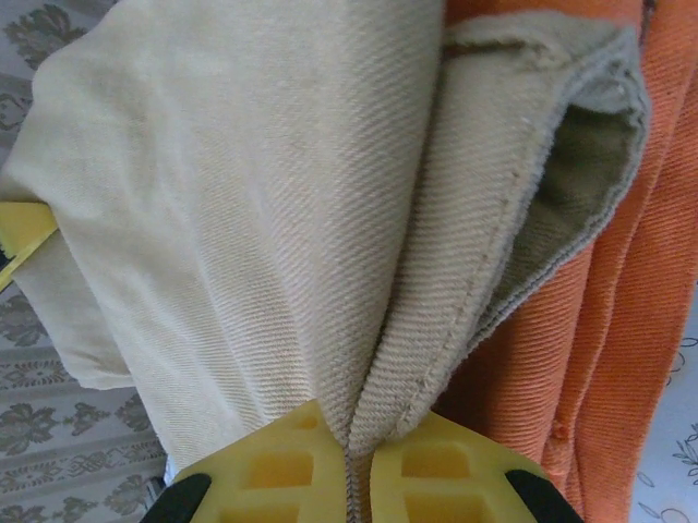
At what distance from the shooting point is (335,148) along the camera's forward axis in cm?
7.0

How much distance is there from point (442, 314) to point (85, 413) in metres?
0.605

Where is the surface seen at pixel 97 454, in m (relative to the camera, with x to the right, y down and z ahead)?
(-0.335, 0.255, 0.553)

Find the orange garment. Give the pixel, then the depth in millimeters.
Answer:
(611, 328), 126 millimeters

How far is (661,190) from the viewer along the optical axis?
4.56 inches

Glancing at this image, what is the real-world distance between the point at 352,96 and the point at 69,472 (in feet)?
2.170

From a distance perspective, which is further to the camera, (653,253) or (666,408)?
(666,408)

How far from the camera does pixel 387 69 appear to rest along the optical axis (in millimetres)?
66

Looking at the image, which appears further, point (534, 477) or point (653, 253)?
point (653, 253)

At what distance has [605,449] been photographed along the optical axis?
0.420 feet

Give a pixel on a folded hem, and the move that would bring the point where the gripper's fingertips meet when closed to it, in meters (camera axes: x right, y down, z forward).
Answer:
[458,283], offset (0.015, -0.032, -0.028)

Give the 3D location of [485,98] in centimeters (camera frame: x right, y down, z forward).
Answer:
(2.0, -2.5, 6.4)

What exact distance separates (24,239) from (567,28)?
0.282 metres

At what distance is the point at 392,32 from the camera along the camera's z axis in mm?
66

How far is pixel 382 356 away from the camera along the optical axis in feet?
0.230

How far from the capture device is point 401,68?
6.6cm

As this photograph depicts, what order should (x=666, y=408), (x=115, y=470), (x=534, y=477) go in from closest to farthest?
(x=534, y=477) < (x=666, y=408) < (x=115, y=470)

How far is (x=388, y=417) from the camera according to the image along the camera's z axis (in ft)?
0.226

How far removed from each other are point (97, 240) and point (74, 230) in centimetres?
2.0
